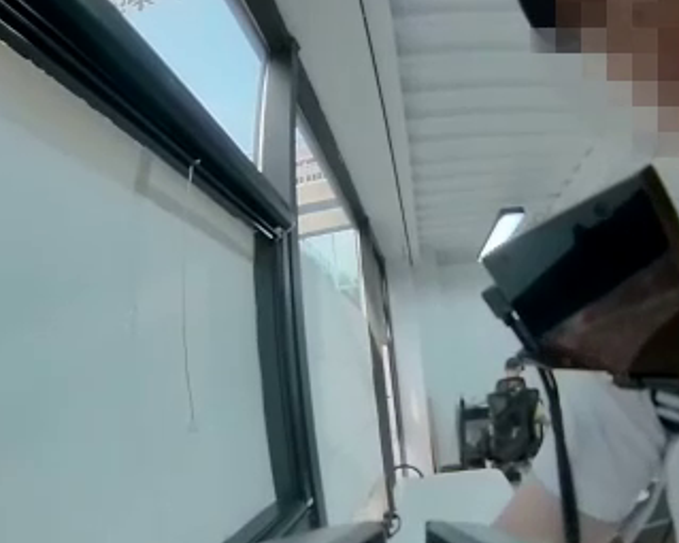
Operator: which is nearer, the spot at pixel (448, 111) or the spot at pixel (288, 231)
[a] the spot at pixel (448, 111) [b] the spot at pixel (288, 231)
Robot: b
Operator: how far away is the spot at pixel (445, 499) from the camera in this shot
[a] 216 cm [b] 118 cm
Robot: b
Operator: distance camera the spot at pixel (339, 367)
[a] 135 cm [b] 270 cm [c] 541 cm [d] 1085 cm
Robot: a
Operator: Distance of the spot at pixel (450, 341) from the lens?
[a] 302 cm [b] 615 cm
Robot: a
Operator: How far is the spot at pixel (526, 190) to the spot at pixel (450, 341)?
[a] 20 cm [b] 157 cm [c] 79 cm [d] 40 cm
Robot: b
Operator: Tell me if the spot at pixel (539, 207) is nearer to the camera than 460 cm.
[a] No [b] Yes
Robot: b
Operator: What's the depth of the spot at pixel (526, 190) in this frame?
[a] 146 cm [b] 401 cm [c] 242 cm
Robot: c
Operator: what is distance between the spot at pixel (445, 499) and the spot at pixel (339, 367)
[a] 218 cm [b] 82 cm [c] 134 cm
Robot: b
